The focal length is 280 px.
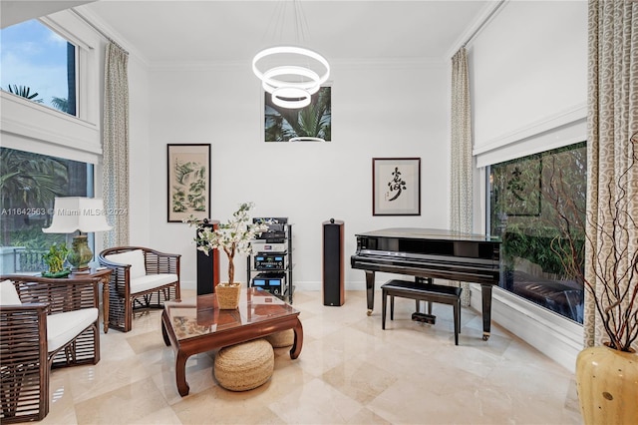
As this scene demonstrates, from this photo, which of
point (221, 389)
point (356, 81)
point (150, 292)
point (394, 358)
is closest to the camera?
point (221, 389)

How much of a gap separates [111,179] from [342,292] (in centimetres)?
346

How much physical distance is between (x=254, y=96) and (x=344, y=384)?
4.16 m

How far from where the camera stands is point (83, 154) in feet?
11.4

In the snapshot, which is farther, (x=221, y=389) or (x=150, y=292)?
(x=150, y=292)

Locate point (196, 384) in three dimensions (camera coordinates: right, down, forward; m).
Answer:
(-0.94, 1.32, 2.12)

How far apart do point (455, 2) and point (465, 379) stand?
3908mm

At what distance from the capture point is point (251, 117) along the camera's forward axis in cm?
448

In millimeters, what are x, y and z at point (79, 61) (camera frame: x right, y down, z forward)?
(-3057, -1926, 3535)

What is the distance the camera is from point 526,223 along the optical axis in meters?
3.07

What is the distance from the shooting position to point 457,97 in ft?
13.0

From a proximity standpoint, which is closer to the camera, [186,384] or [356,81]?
[186,384]

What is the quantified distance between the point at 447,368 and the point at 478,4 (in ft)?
12.9

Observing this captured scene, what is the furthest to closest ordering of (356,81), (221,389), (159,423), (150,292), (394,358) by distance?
(356,81) → (150,292) → (394,358) → (221,389) → (159,423)

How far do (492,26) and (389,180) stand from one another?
7.46 feet

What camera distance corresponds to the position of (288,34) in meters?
3.75

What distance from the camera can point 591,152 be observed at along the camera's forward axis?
6.60 feet

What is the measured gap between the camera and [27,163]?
9.68 ft

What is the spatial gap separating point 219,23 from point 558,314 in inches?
195

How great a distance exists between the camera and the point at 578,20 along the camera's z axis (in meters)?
2.28

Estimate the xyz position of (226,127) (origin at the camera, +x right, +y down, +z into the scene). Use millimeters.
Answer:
(-1494, -1381, 4492)

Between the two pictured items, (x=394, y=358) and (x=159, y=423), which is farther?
(x=394, y=358)

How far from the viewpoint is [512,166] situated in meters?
3.29
